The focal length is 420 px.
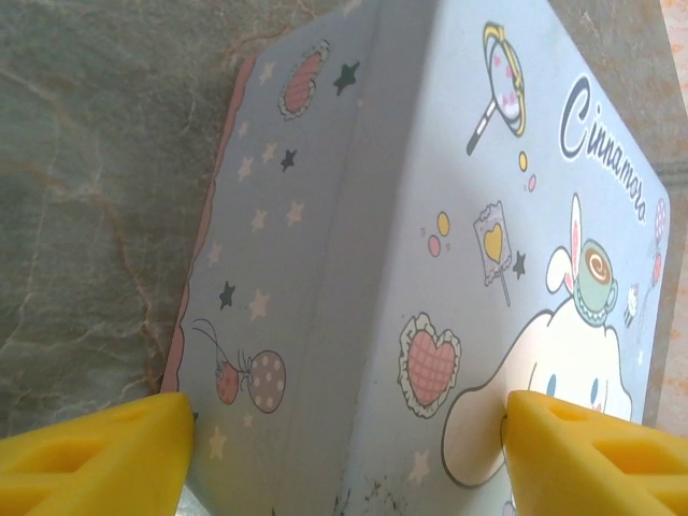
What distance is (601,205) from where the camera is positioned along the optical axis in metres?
0.117

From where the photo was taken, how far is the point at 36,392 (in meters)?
0.096

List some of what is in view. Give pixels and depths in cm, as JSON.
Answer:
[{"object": "tin", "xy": [430, 215], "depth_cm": 6.8}]

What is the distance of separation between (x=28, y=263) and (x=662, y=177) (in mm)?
589

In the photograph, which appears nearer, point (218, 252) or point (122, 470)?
point (122, 470)

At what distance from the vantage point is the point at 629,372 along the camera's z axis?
0.150 m

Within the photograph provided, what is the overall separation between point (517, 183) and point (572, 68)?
1.39 inches

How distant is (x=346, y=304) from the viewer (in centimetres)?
6.7

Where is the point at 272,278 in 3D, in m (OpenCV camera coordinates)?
(-0.013, 0.004, 0.083)

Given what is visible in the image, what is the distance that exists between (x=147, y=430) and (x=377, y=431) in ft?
0.137

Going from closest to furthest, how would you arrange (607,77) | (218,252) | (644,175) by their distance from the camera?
(218,252), (644,175), (607,77)

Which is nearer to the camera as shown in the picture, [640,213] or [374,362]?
[374,362]

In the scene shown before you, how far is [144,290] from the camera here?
11.0 cm

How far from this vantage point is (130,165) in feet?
0.346

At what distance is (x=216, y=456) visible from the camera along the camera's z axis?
0.277ft

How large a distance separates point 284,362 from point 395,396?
0.021 m

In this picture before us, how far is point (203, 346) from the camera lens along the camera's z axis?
0.320ft

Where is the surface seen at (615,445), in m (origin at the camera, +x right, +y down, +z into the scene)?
(0.047, 0.031, 0.070)
